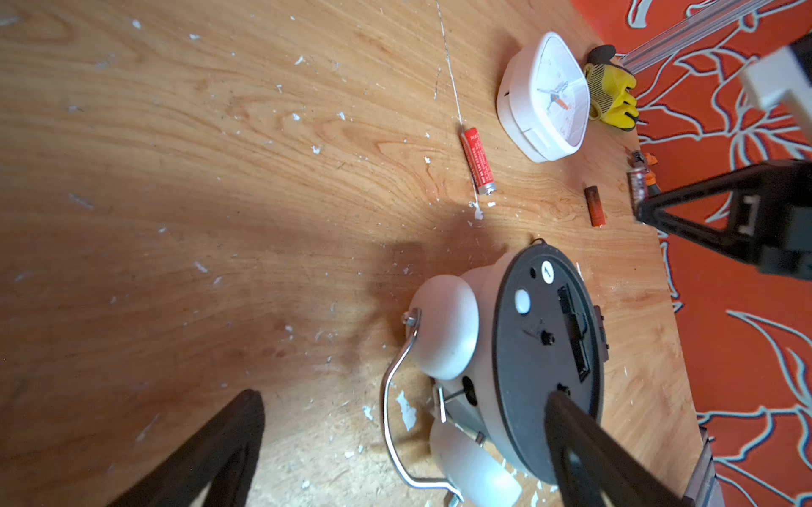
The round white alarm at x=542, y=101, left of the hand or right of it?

Right, I think.

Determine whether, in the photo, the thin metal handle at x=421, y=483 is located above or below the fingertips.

The thin metal handle at x=421, y=483 appears below the fingertips in the photo.

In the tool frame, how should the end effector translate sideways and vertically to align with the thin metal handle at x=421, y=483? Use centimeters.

Shift 0.5 centimeters right and 6.6 centimeters down.

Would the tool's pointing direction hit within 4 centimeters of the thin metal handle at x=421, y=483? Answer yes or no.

No.

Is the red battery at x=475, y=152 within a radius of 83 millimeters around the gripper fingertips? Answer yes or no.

No.

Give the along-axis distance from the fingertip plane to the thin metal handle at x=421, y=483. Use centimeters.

That'd be 1.0 centimeters.

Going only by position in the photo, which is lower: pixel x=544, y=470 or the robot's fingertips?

In the photo, pixel x=544, y=470 appears lower than the robot's fingertips.

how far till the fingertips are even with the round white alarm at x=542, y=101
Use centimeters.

21.7 centimeters forward.

